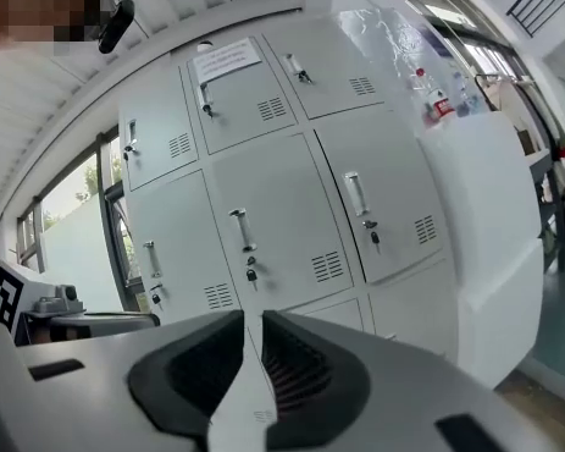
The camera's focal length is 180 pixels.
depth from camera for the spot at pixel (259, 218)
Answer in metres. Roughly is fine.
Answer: 0.45 metres
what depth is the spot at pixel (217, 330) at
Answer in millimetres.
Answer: 77 millimetres
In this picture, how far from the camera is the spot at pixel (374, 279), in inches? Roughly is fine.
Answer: 17 inches
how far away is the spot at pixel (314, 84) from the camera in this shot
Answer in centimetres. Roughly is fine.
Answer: 47 centimetres
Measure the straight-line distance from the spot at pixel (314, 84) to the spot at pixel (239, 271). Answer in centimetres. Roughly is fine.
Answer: 57 centimetres
